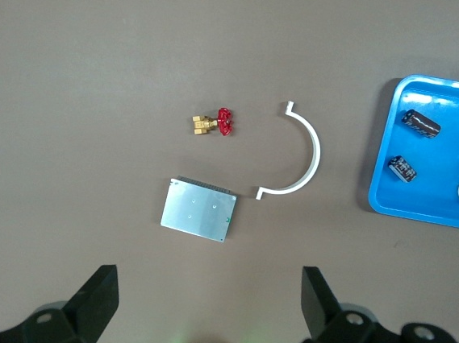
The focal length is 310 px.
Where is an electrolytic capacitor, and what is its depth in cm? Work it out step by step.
Location: (414, 119)
Edge pixels: (405, 113), (437, 134)
Size in pixels = √((437 − 405)² + (134 − 113)²) = 38 px
Physical size ≈ 6.8 cm
Distance from the camera = focal length × physical size ÷ size in pixels = 310 × 6.8 ÷ 38 = 55.5 cm
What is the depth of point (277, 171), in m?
0.624
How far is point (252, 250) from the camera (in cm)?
65.3
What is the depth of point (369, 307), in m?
0.662
